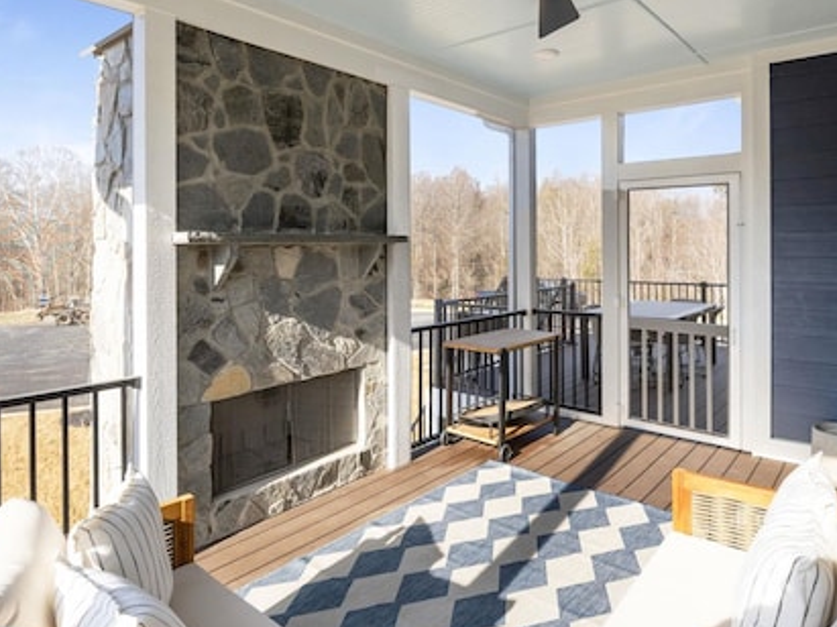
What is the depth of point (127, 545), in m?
1.52
